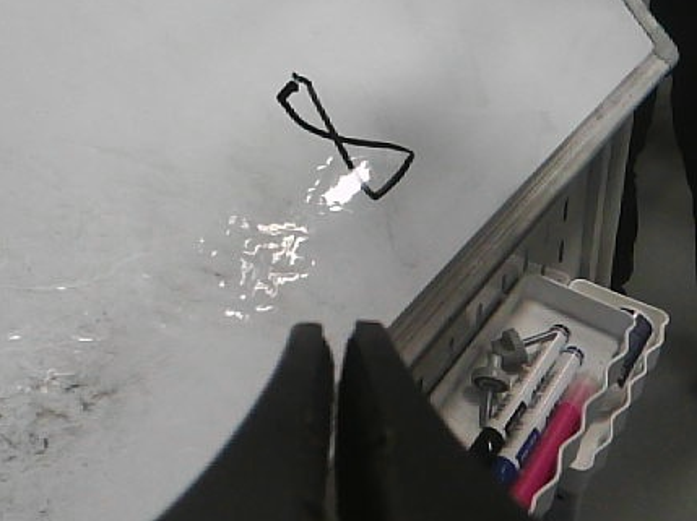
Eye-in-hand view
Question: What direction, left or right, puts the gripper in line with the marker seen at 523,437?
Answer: right

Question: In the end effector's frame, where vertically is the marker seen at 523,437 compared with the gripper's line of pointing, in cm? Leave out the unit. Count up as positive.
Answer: -27.1

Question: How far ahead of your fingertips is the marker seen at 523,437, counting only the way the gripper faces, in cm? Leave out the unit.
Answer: 30.9

